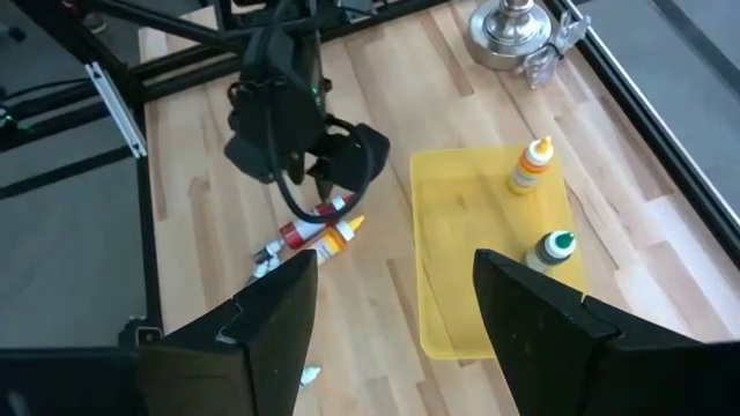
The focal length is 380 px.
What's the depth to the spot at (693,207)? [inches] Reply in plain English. The spot at (693,207) sits 19.1 inches from the camera.
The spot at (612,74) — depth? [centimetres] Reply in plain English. The spot at (612,74) appears at a camera distance of 55.7 centimetres.
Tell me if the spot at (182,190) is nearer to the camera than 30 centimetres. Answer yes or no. no
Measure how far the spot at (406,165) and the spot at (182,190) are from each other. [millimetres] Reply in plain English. The direct distance between the spot at (406,165) and the spot at (182,190) works out to 352 millimetres.
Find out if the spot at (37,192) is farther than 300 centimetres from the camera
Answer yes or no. no
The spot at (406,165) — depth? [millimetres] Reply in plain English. The spot at (406,165) is at a depth of 559 millimetres.
